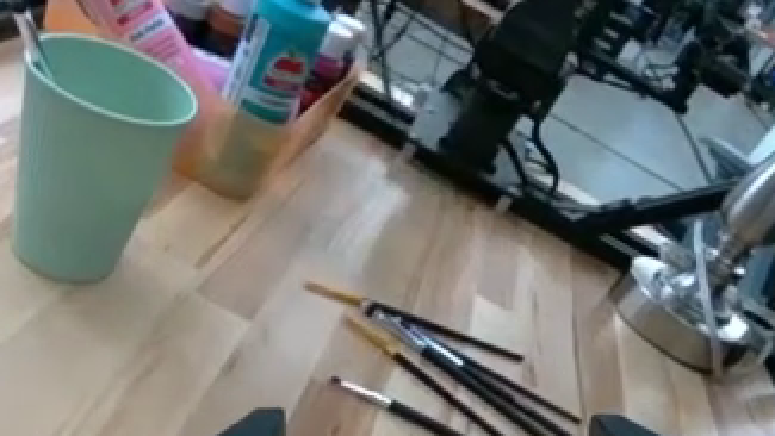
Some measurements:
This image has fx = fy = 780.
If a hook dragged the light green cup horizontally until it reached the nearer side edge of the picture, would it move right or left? left
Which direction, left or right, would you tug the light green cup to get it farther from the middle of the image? left
